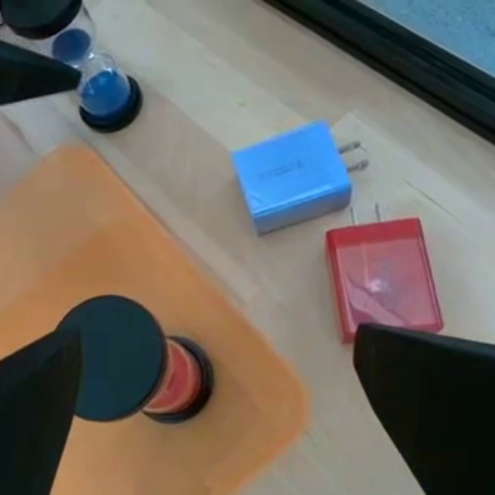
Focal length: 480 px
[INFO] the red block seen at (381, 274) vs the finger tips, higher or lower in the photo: Higher
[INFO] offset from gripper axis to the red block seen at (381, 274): Right by 3.5 inches / down by 1.2 inches
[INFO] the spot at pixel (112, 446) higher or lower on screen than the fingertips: Lower
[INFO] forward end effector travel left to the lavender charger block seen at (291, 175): 6.6 inches
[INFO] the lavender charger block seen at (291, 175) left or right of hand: Right
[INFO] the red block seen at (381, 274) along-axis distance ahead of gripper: 4.8 inches
